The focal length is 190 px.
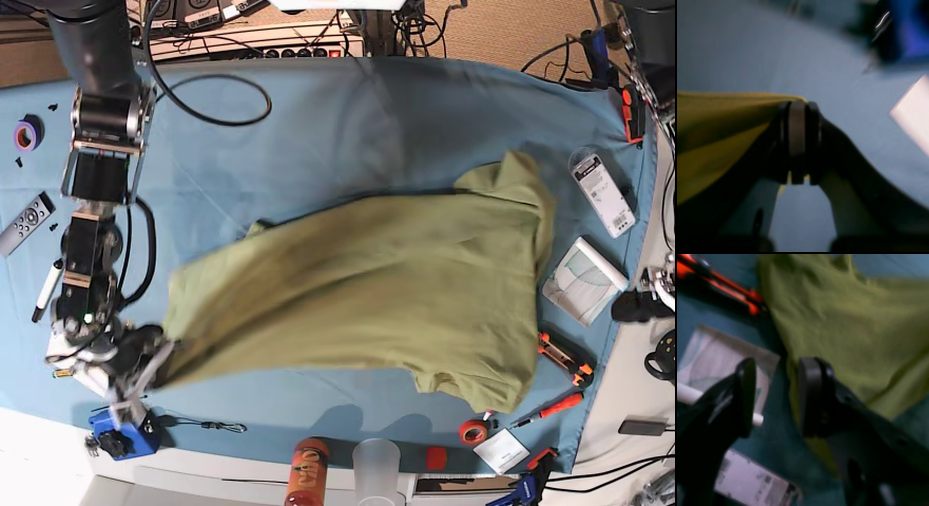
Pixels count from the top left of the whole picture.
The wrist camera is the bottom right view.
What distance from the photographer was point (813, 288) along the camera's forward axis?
12.17 inches

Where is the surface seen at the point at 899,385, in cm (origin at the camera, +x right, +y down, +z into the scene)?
(16.5, 0.9, 34.6)

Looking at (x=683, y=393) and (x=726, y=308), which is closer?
(x=683, y=393)

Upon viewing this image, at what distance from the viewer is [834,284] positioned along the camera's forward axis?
1.077ft

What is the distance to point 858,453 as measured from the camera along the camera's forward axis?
0.246 feet

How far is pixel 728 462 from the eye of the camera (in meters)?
0.219

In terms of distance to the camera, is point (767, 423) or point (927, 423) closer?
point (767, 423)

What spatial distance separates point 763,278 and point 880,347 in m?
0.221

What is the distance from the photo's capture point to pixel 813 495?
28.4 centimetres

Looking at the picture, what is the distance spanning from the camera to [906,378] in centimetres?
35.8

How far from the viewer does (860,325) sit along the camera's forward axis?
1.053 ft

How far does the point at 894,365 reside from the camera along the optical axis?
0.357 meters

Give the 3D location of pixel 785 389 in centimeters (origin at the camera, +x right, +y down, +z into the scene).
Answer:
(-2.6, 1.4, 27.9)

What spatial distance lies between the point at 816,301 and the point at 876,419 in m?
0.274

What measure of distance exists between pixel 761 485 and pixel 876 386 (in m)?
0.222

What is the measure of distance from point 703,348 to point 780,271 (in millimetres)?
167

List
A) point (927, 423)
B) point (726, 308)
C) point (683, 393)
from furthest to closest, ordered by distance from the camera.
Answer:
point (927, 423), point (726, 308), point (683, 393)
